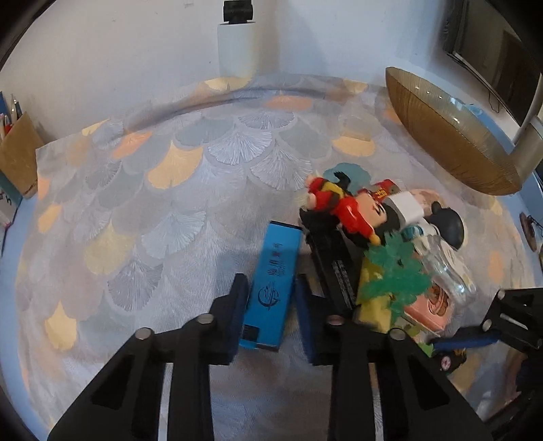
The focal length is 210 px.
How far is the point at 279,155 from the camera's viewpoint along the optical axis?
16.9 centimetres

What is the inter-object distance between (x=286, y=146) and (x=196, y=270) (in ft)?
0.415

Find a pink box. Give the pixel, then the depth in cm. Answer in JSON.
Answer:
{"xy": [434, 312], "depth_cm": 9.8}

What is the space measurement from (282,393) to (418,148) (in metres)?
0.302

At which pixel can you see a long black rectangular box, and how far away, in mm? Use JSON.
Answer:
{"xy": [331, 261], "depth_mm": 125}

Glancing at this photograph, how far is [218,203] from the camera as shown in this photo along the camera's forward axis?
15.1 cm

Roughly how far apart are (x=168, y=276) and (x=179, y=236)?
30 mm

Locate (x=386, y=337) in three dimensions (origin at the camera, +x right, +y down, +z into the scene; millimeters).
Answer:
(44, 42, 62)

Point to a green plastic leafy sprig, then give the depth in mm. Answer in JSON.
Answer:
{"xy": [394, 275], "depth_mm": 94}

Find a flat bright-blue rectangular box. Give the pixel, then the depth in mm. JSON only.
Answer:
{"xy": [272, 288], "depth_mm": 114}

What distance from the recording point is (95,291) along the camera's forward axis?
0.374 ft

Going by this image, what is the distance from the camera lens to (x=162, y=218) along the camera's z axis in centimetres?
14.6

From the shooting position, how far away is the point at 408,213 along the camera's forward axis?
12.9 cm

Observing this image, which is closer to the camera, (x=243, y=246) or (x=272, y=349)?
(x=272, y=349)

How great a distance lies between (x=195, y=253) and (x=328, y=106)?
0.227m

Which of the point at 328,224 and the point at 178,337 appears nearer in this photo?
the point at 178,337

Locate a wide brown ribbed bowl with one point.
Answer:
(451, 136)

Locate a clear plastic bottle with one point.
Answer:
(448,271)

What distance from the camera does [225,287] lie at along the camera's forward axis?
12.4 centimetres

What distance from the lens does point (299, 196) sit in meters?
0.160

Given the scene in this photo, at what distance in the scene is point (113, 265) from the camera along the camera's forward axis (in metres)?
0.126

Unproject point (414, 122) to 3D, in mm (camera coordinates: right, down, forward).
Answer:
(161, -115, 169)

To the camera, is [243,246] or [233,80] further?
[233,80]
